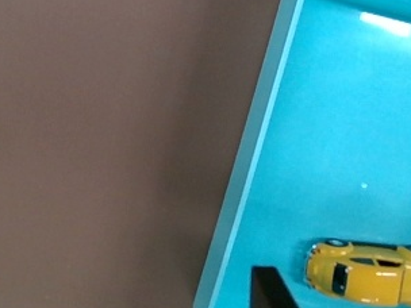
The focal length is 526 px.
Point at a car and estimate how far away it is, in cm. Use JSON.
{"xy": [372, 272], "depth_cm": 41.1}
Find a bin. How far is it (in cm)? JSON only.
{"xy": [248, 168], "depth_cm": 35.2}
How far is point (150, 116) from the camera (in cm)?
43.5
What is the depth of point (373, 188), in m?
0.435
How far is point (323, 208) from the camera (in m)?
0.440
